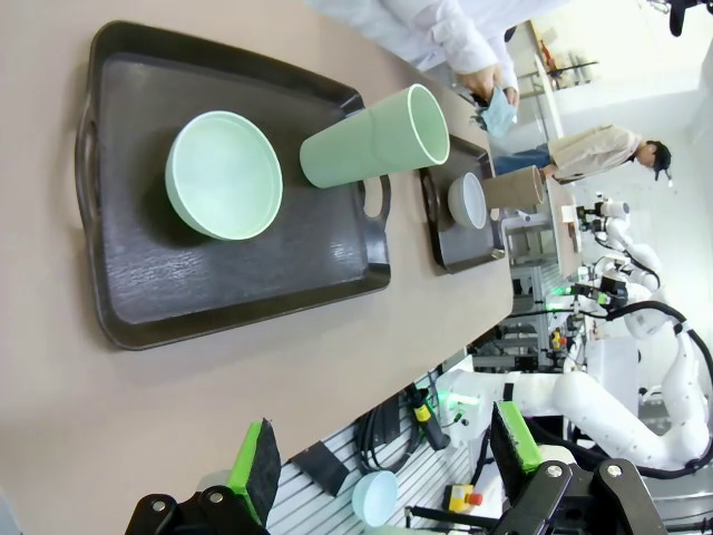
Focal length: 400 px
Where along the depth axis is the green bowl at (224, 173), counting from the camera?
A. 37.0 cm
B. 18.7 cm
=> A
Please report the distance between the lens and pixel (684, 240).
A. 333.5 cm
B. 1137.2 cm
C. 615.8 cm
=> A
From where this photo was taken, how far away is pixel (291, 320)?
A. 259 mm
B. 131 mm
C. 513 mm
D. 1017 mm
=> C
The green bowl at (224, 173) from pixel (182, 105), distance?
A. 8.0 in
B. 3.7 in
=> B
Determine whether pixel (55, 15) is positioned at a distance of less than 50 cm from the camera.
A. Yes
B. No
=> A
